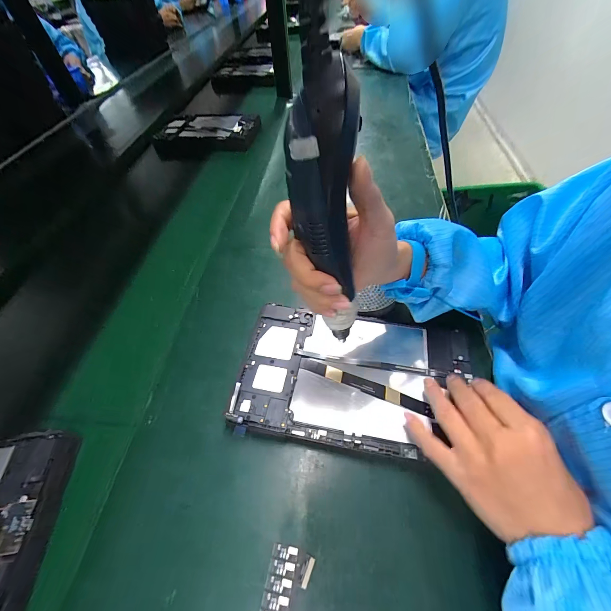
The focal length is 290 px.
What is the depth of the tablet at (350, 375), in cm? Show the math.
Edge pixels: (251, 341), (473, 378)
Real size ≈ 24.4 cm
Size in the image = √((473 − 251)² + (378 − 341)²) = 225 px
Depth = focal length × real size / size in the image = 290 × 24.4 / 225 = 31.4 cm
